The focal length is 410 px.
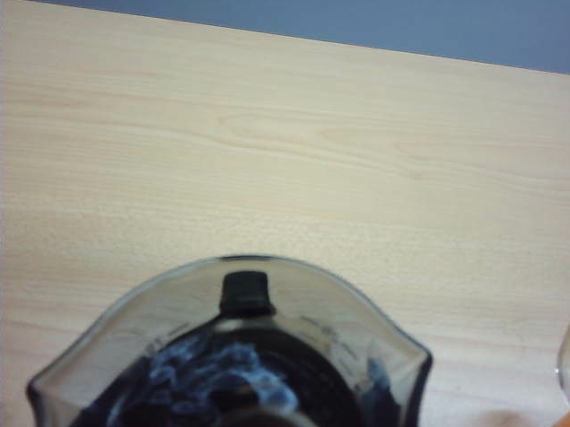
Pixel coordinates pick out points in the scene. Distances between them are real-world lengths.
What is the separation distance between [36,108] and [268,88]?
0.495 ft

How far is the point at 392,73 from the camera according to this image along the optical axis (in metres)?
0.365

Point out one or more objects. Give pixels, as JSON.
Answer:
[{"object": "smoky translucent measuring cup", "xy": [232, 356]}]

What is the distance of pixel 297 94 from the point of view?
0.304 metres

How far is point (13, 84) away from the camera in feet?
0.849

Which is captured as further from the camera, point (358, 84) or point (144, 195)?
point (358, 84)

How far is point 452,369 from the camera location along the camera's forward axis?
14.5 cm

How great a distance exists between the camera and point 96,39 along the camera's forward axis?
33.3 cm

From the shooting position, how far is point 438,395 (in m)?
0.137

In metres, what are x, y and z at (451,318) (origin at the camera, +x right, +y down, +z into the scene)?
(0.067, 0.042, 0.163)

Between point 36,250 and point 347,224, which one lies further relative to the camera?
point 347,224

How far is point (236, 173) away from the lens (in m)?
0.218

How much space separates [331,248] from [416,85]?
0.745ft

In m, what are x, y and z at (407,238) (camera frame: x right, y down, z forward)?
(0.059, 0.012, 0.196)

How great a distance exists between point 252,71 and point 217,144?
0.380 ft

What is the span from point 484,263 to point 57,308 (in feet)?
0.586

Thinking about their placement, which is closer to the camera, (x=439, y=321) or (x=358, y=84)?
(x=439, y=321)

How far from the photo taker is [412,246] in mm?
192
